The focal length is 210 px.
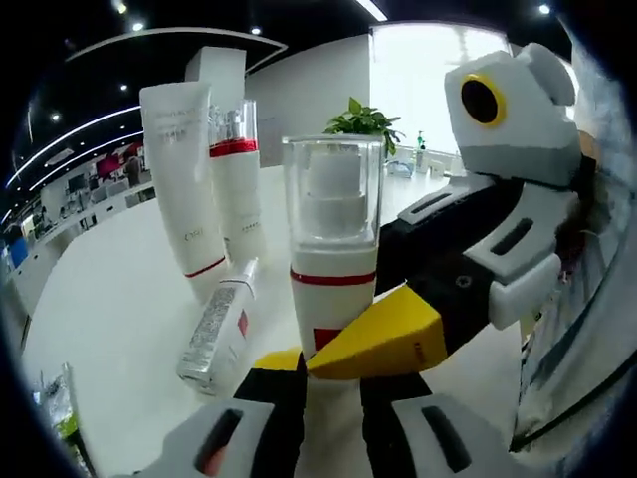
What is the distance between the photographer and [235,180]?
16.5 cm

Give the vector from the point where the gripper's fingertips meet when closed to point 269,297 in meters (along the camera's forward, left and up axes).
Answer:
(0.049, 0.048, 0.011)

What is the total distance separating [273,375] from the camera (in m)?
0.08

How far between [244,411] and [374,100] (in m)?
2.41

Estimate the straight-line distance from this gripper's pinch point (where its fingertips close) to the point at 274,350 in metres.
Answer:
0.04

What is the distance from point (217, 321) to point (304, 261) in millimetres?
85

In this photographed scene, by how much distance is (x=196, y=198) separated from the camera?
0.442 feet

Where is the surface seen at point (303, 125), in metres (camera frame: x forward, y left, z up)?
(2.122, 0.289, 1.458)

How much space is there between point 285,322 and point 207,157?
5.72 inches

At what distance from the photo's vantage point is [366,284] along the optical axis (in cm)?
7.4

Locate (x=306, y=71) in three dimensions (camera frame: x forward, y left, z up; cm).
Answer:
(174.1, 25.1, 206.8)

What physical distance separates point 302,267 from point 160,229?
15.84 inches

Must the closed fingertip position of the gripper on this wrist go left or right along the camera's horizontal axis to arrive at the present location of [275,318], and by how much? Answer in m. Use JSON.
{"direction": "left", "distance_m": 0.038}

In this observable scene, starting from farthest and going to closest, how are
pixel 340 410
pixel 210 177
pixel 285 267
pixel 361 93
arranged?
pixel 361 93 > pixel 285 267 > pixel 210 177 > pixel 340 410

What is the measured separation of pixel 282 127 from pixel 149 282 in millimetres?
2591

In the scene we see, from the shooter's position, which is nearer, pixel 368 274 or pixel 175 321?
pixel 368 274

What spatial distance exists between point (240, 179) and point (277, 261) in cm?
9.5

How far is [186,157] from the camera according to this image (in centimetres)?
11.8

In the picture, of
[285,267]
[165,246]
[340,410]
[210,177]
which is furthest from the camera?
[165,246]

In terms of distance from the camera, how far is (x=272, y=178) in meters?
0.62

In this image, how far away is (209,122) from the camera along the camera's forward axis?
132 millimetres

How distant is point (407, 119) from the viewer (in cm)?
173.2

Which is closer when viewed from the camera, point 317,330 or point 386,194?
point 317,330

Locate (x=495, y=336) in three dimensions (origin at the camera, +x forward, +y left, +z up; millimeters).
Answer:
(122, -138, -70)

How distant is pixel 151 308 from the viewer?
147 mm

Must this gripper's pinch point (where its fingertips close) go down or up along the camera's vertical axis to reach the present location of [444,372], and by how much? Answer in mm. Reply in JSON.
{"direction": "down", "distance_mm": 29}
